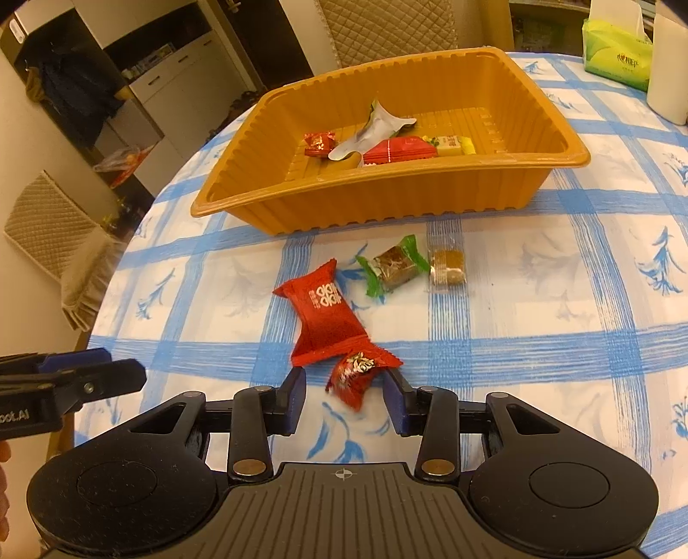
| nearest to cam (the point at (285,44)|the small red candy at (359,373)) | small red candy at (359,373) |
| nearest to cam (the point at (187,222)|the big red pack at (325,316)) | big red pack at (325,316) |
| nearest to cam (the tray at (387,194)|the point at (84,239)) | tray at (387,194) |
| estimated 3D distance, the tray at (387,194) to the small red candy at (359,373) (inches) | 4.5 |
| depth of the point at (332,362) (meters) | 0.194 |
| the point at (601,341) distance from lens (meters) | 0.142 |
